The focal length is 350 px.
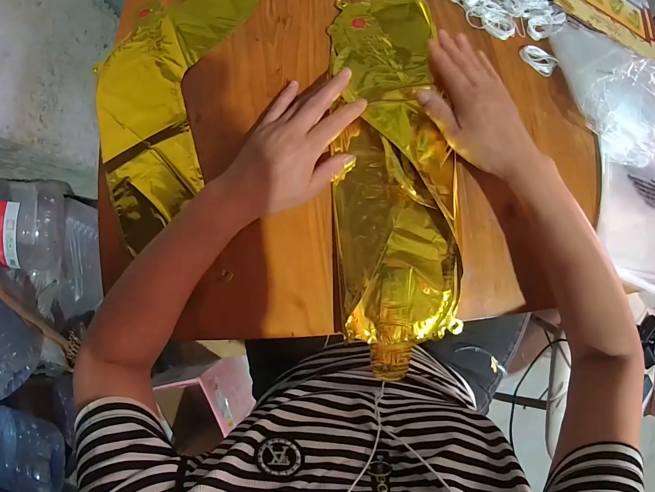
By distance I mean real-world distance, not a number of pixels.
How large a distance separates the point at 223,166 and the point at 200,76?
0.395ft

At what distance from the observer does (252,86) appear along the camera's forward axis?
35.7 cm

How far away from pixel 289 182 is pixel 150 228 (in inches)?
6.97

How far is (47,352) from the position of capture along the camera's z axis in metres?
0.718

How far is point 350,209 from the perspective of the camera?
1.147 ft

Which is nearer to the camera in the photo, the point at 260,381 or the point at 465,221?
the point at 465,221

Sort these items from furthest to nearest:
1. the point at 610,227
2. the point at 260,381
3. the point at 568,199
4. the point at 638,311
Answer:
the point at 638,311
the point at 260,381
the point at 610,227
the point at 568,199

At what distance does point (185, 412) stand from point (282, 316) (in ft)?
3.012

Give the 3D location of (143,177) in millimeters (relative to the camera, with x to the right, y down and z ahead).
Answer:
(-212, -79, 362)

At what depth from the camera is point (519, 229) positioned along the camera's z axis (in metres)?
0.335

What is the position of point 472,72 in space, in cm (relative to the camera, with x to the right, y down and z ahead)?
(14.2, -17.5, 30.0)

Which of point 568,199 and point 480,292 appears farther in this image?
point 480,292

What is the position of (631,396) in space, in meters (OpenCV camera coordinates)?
(0.271, 0.134, 0.206)

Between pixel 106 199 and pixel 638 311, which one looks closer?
pixel 106 199

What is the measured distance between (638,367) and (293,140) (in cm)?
39.7

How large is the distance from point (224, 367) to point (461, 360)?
65.7 cm

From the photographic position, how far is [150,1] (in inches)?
14.44

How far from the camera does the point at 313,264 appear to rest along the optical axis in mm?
351

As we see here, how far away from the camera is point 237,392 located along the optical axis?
0.877 metres

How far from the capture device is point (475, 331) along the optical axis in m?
0.520

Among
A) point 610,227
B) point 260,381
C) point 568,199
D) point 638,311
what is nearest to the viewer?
point 568,199

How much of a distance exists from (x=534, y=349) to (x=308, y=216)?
1028mm

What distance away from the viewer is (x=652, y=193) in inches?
12.35
